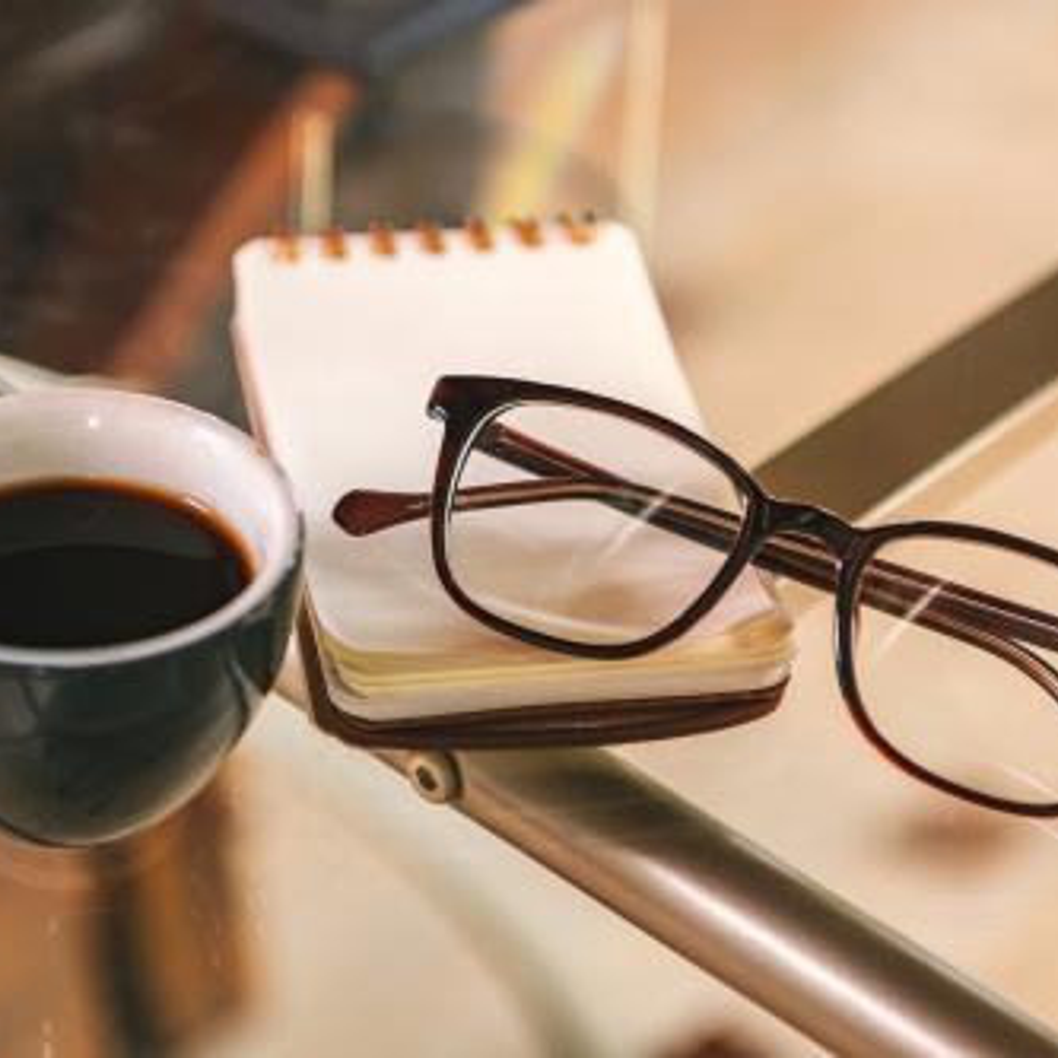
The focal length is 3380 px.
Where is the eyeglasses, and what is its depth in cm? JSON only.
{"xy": [907, 598], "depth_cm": 59.7}
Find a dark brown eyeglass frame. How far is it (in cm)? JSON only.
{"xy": [818, 567], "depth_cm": 60.3}
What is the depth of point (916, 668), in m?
0.613
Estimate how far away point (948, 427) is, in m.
0.685
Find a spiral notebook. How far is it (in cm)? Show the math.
Position in the image: (382, 436)
Edges: (344, 233), (598, 735)
Size in the image = sqrt((598 - 344)**2 + (735 - 233)**2) = 563 px
Physical size ~ 10.5 cm
Depth = focal length * physical size / size in the image = 3380 * 10.5 / 563 = 63.0 cm
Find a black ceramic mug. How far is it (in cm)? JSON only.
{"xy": [1, 694], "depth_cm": 52.0}
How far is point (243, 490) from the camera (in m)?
0.560
